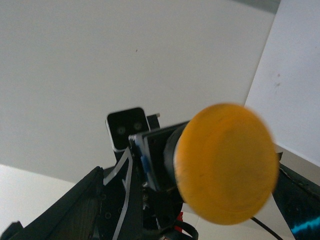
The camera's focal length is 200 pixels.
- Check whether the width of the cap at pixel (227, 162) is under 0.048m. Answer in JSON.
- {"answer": true}
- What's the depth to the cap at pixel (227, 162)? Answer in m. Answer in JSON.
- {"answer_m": 0.06}
